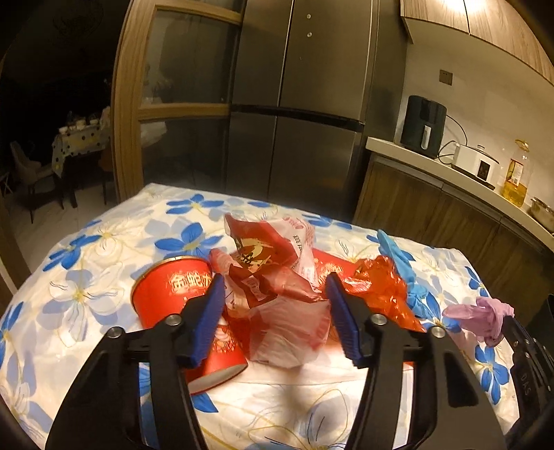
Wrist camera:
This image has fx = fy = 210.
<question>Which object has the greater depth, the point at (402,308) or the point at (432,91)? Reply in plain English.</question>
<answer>As for the point at (402,308) and the point at (432,91), the farther away is the point at (432,91).</answer>
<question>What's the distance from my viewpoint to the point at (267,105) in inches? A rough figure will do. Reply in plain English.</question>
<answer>From the lens, the point at (267,105) is about 33 inches away.</answer>
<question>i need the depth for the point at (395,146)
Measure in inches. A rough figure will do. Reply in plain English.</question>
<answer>Along the camera's viewing axis, the point at (395,146) is 26 inches out.</answer>
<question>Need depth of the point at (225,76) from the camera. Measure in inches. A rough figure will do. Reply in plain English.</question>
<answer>Seen from the camera, the point at (225,76) lies at a depth of 38 inches.</answer>
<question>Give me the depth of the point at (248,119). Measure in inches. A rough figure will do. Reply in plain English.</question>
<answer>The point at (248,119) lies at roughly 37 inches from the camera.</answer>
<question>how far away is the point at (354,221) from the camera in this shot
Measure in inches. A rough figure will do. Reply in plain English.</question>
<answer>In this image, the depth of the point at (354,221) is roughly 36 inches.</answer>
